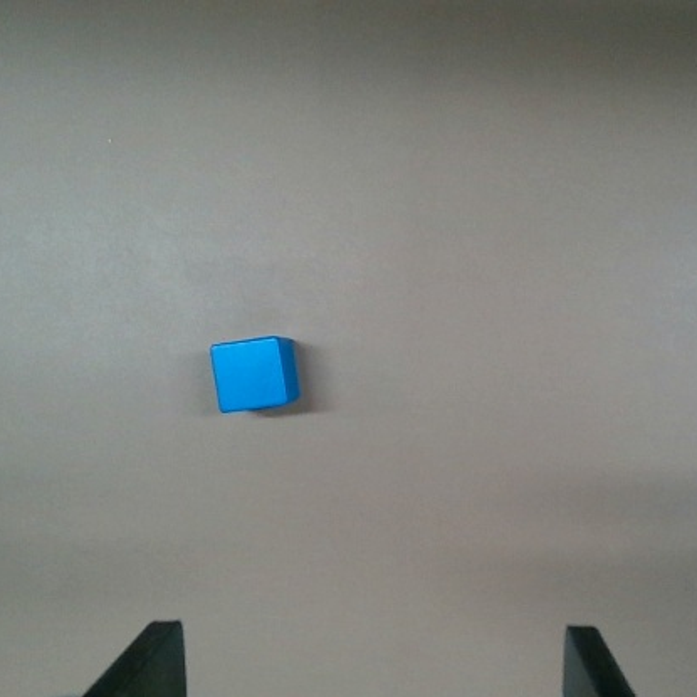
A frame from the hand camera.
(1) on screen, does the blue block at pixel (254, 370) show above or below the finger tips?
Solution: above
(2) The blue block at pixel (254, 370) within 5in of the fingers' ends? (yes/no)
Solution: no
